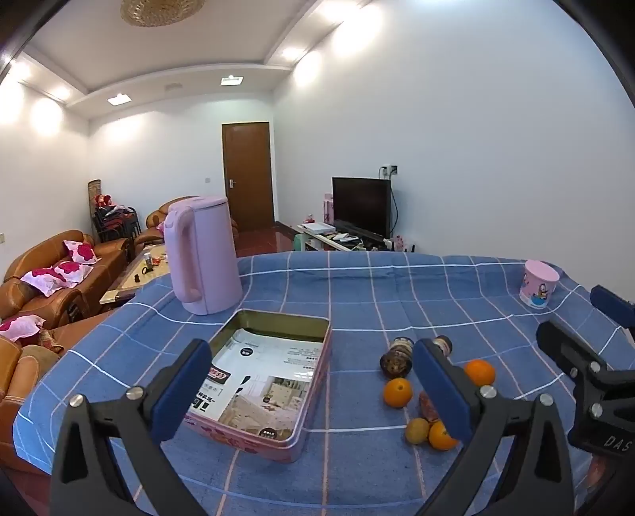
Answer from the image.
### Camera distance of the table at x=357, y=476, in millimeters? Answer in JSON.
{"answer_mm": 161}

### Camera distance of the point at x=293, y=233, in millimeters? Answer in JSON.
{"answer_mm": 3857}

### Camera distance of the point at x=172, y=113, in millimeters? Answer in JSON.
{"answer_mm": 3051}

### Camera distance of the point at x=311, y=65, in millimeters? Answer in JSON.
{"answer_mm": 2274}

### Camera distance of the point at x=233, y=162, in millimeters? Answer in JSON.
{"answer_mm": 3869}

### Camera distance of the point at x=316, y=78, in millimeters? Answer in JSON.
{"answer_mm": 2255}

